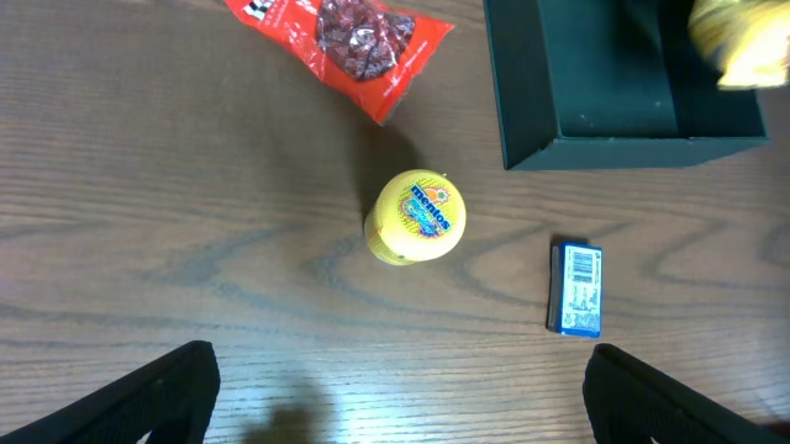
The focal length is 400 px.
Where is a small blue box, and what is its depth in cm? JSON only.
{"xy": [577, 258], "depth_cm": 33.5}
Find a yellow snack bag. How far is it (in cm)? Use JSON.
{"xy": [738, 28], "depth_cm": 25.1}
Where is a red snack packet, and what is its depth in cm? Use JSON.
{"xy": [365, 45], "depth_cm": 31.9}
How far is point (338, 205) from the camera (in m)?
0.325
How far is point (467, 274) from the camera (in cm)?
33.7
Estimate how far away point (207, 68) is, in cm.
32.2
